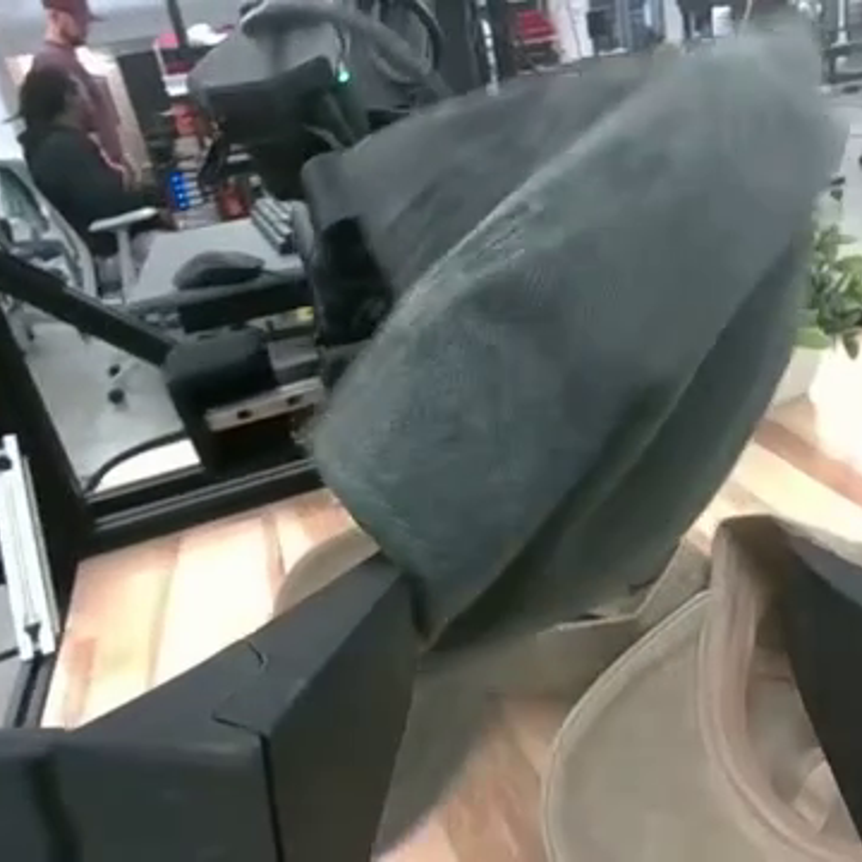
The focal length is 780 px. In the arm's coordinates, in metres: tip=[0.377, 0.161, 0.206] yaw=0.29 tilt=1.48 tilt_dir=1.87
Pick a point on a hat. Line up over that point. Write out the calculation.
Hat: at (573, 360)
Going straight down, the gripper lands: below the image
Gap right in the image ≈ -0.001 m
Gap up in the image ≈ 0.011 m
Image right, in the arm's axes = (cos(yaw), sin(yaw)) = (cos(0.29), sin(0.29)) = (0.958, 0.286)
Image up, in the arm's axes = (-sin(yaw), cos(yaw)) = (-0.286, 0.958)
Move = gap right × image right + gap up × image up = -0.001 × (0.958, 0.286) + 0.011 × (-0.286, 0.958) = (-0.004, 0.010) m
Goal = tip + move = (0.377, 0.161) + (-0.004, 0.010) = (0.373, 0.171) m
Distance to move = √((-0.004)² + 0.010²) = 0.011 m
Already lined up (within 0.02 m)? 0.011 < 0.02, so yes
